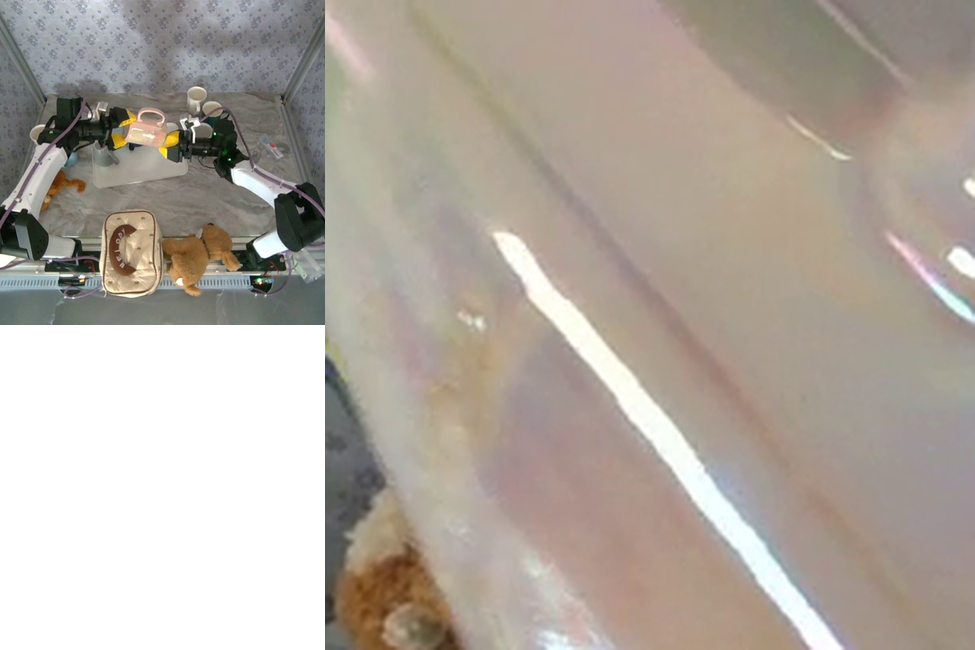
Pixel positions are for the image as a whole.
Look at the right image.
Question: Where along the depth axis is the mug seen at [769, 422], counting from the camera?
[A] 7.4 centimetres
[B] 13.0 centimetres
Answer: [A] 7.4 centimetres

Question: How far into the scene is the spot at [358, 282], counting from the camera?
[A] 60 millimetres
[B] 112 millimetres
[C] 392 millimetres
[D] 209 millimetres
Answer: [B] 112 millimetres

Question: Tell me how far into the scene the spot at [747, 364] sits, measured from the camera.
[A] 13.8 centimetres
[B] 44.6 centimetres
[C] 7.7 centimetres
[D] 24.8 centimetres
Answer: [C] 7.7 centimetres

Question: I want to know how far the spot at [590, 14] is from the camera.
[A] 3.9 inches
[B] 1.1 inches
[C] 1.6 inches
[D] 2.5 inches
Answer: [A] 3.9 inches

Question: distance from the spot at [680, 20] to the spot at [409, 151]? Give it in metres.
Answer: 0.027 metres

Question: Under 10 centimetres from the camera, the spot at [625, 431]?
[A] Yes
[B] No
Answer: [A] Yes

